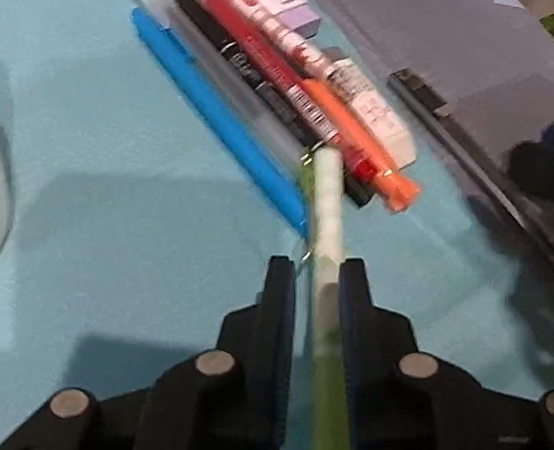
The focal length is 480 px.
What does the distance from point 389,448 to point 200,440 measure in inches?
1.18

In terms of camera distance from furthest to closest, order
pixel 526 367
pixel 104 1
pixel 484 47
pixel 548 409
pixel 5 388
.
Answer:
pixel 484 47 > pixel 104 1 > pixel 526 367 > pixel 5 388 > pixel 548 409

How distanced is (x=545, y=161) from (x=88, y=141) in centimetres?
16.7

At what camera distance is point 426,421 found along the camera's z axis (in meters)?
0.071

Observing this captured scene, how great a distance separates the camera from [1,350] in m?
0.133

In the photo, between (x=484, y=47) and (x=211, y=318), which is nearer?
(x=211, y=318)

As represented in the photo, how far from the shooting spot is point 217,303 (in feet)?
0.501

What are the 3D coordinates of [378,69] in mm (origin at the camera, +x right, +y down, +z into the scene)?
(48, -74, 213)

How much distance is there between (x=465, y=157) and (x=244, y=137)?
0.319ft

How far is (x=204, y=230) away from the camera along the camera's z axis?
16.4 cm

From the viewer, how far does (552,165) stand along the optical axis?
5.34 inches

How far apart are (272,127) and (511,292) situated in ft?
0.373

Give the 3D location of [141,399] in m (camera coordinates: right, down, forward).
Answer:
(-0.025, 0.032, 0.081)

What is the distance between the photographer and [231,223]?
167 millimetres

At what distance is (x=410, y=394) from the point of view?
0.247ft

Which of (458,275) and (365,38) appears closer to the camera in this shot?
(458,275)

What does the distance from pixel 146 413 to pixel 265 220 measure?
105 mm

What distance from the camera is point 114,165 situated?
0.170m

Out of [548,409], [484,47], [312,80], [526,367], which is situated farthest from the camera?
[484,47]

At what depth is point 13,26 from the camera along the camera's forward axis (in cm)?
19.4

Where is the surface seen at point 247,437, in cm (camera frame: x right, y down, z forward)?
(-0.5, 3.4, 7.1)

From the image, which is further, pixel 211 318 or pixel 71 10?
pixel 71 10

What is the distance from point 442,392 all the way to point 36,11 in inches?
9.36
